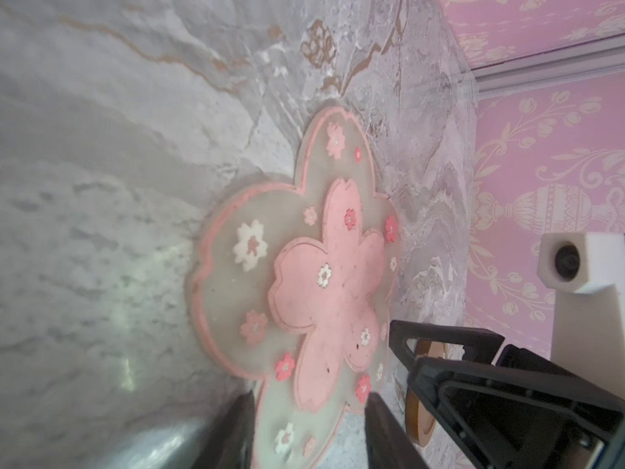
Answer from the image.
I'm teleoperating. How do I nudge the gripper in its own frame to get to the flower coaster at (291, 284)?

0.6 cm left, then 2.5 cm up, then 3.3 cm forward

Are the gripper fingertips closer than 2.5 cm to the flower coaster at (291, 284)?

no

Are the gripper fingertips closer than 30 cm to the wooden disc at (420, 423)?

yes

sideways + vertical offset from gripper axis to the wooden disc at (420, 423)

10.3 cm right, then 16.2 cm down

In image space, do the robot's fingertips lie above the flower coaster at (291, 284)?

no

